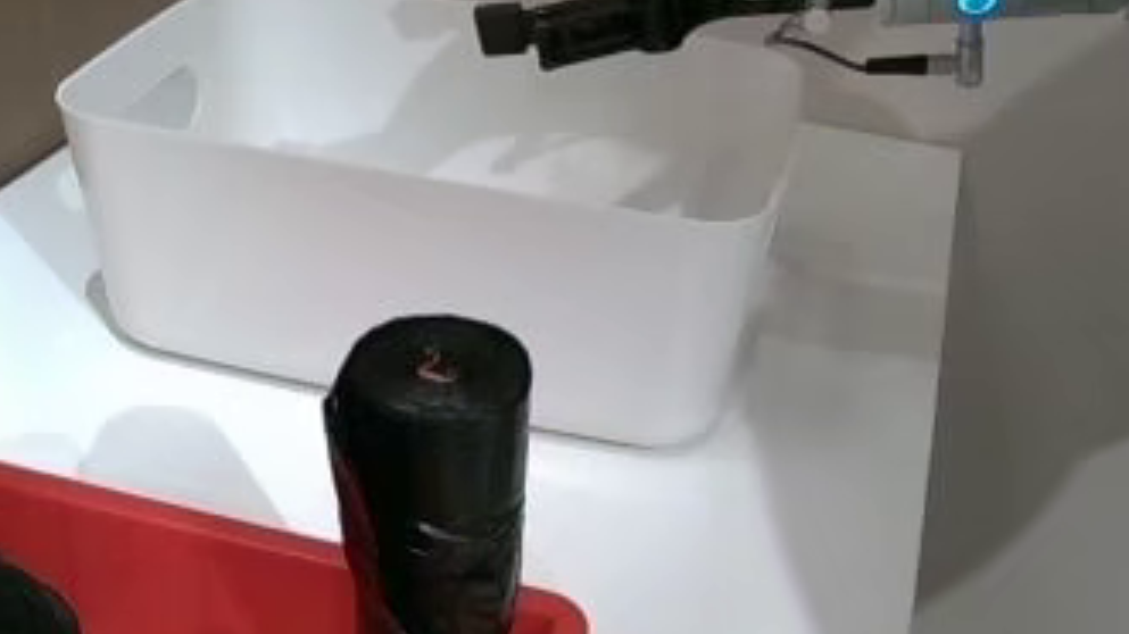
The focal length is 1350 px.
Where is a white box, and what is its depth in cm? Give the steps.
Location: (312, 161)
Edge pixels: (66, 128), (763, 258)
Span in pixels = √((763 - 66)² + (258 - 128)²) = 709 px
Physical span ≈ 28.0 cm
Distance = focal length × physical span / span in pixels = 1350 × 28.0 / 709 = 53.3 cm
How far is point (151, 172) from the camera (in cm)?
53.3
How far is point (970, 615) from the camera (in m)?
1.00
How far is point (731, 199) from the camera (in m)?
0.67
